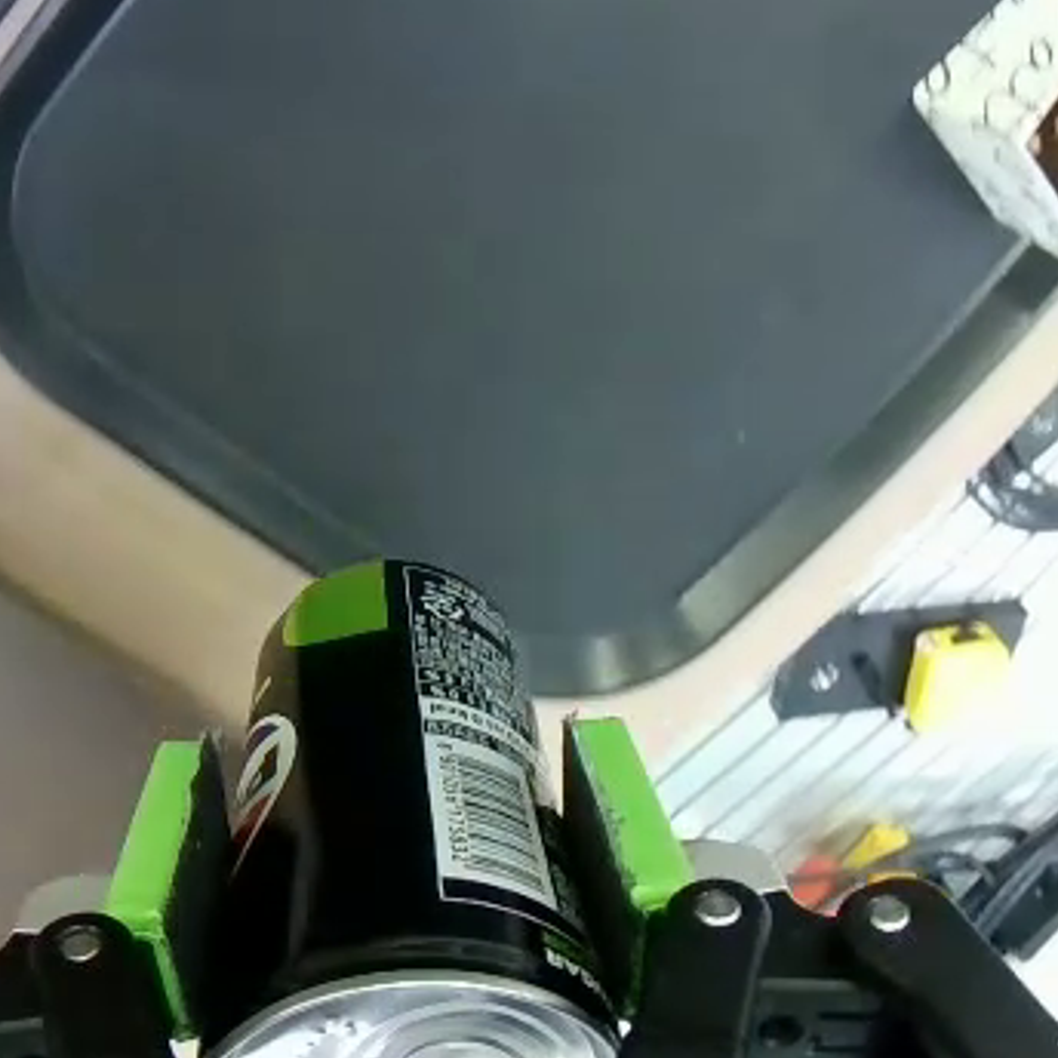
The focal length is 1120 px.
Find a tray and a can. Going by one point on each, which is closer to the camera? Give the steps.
Tray: pixel (469, 186), depth ≈ 27.7 cm
Can: pixel (407, 1001), depth ≈ 10.5 cm
Comparison: 10.5 < 27.7
Closer: can
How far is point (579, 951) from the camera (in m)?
0.118
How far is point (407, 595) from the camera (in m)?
0.188
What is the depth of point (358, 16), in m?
0.255
